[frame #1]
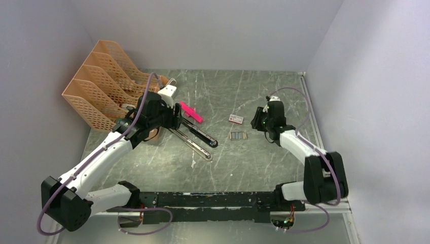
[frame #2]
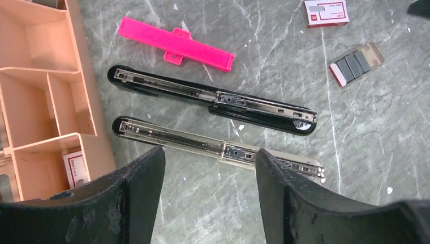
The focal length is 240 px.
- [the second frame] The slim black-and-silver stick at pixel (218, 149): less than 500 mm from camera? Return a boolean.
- True
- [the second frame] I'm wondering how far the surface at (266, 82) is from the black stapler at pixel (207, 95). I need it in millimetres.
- 96 mm
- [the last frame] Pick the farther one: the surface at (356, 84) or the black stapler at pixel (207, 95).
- The surface at (356, 84), I'd say.
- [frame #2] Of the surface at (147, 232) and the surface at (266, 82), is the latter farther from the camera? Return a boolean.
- True
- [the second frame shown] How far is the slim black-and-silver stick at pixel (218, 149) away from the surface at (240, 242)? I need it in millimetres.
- 131 mm
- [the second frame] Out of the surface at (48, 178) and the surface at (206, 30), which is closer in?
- The surface at (48, 178) is closest.
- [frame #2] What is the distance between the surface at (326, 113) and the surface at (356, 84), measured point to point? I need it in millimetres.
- Straight line: 71 mm.
